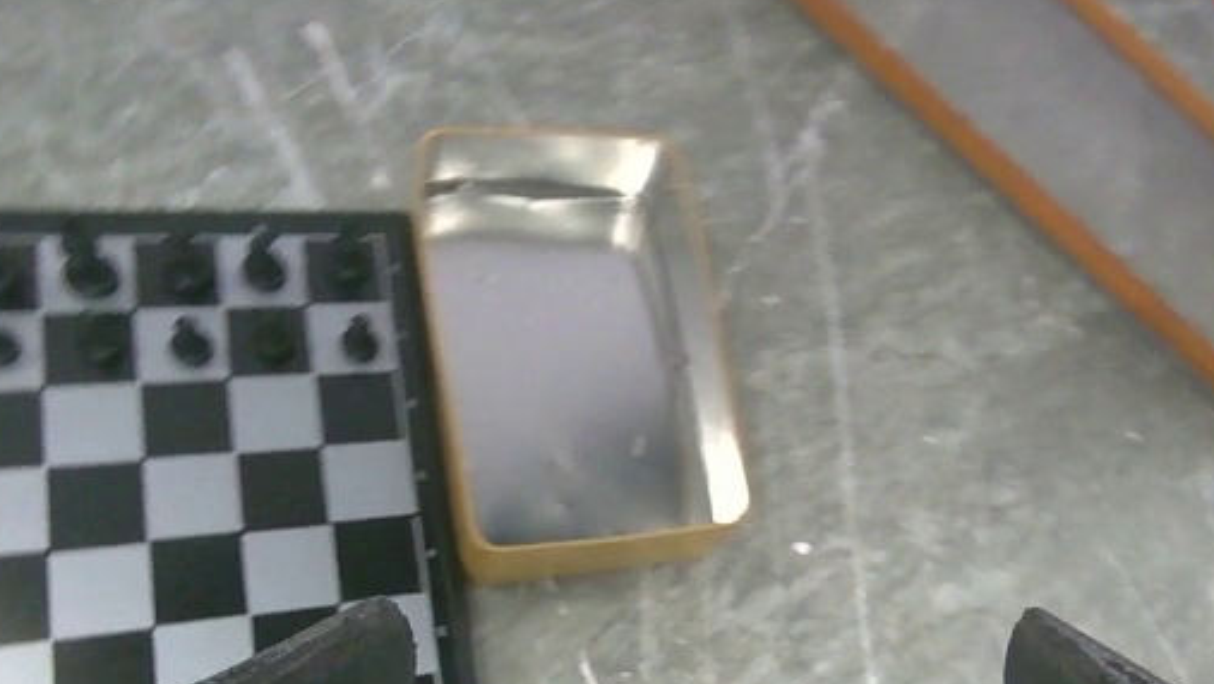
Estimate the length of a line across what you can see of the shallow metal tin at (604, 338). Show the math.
True size ≈ 13.0 cm
Edge pixels: (436, 362), (719, 322)
Size in the image = √((719 - 436)² + (362 - 322)²) = 286 px
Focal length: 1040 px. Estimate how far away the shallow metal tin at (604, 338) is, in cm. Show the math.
Distance from the camera = focal length × true size / size in the image = 1040 × 13.0 / 286 = 47.3 cm
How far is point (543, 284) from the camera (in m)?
0.484
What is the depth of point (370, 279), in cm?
44.1
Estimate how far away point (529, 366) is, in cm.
46.8
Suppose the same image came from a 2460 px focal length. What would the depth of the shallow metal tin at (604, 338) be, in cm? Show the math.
Distance from the camera = focal length × true size / size in the image = 2460 × 13.0 / 286 = 111.8 cm
